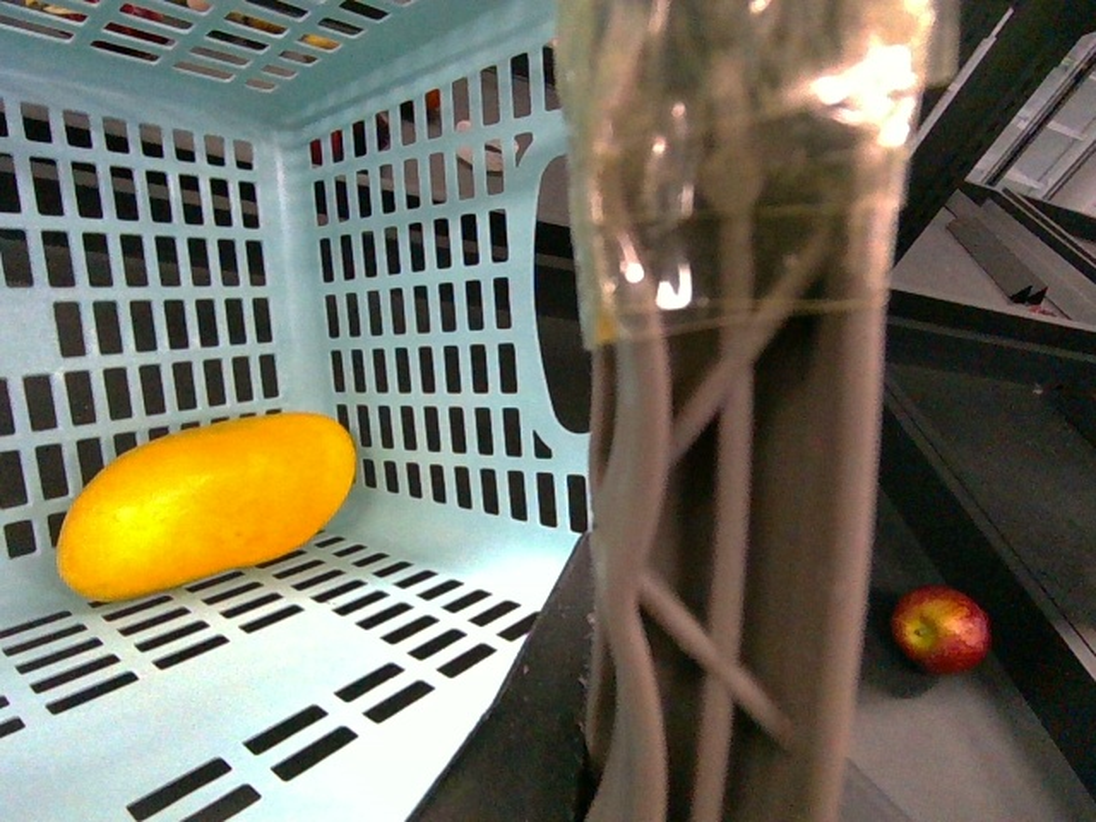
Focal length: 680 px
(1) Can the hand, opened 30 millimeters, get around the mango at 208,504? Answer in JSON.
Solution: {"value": false}
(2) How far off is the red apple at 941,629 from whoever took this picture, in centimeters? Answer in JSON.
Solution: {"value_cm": 61.3}
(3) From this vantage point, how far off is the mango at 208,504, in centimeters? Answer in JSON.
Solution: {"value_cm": 26.2}
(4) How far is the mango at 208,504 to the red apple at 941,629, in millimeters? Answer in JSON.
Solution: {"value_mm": 619}
